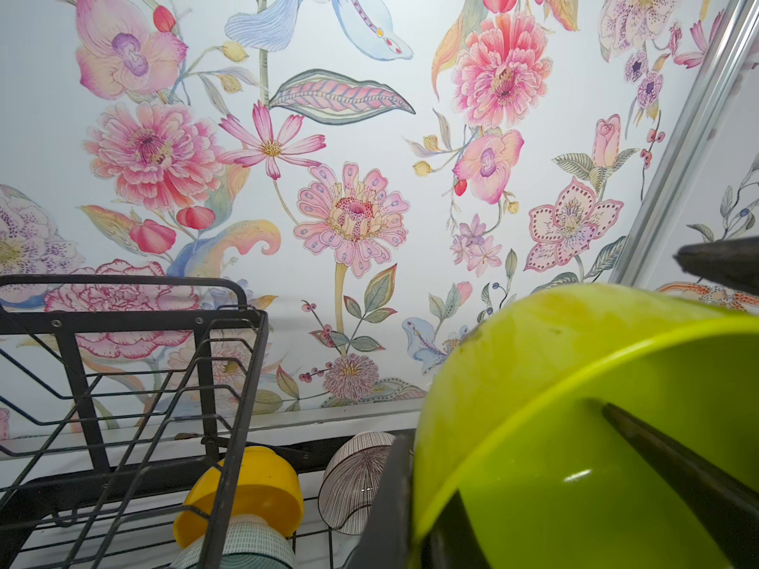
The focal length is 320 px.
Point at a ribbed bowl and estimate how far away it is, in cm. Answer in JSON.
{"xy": [360, 472], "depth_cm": 38.5}
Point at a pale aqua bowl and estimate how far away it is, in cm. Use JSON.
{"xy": [251, 541], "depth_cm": 25.1}
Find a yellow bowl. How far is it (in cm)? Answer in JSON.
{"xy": [256, 487], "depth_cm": 28.9}
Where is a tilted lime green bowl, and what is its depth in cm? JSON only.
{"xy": [631, 354], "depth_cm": 5.4}
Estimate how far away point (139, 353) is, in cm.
42.7
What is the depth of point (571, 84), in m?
0.429
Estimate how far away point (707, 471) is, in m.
0.074
